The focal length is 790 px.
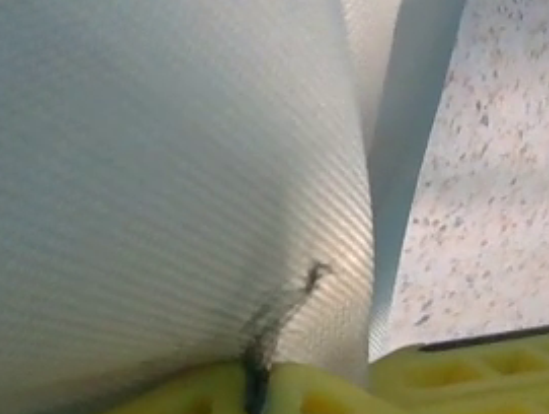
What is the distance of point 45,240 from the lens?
0.250 feet

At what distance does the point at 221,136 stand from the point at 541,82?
0.235 meters

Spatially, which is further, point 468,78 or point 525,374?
point 468,78

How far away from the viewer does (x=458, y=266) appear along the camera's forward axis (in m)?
0.275

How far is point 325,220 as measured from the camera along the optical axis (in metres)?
0.096

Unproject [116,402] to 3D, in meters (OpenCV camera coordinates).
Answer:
(-0.018, 0.022, 0.091)

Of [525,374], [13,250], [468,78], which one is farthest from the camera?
[468,78]

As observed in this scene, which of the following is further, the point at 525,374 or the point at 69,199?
the point at 525,374

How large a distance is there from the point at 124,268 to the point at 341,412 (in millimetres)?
26

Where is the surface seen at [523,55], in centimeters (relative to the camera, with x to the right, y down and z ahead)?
(8.9, -5.4, 27.9)

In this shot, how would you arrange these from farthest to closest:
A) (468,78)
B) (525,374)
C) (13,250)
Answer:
(468,78) > (525,374) > (13,250)

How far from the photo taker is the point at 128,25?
7.7 cm

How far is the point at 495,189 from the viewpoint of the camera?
283 mm

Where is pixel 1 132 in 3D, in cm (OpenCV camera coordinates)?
(-2.6, -0.7, 7.3)

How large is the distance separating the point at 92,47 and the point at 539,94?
0.247 meters

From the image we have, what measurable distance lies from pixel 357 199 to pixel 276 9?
27mm

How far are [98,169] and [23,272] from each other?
0.012 meters

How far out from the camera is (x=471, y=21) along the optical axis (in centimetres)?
25.3

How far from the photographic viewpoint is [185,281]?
0.284 ft

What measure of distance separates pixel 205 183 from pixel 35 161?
19mm

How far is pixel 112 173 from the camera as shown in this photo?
79mm

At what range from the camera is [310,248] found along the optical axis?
95 millimetres
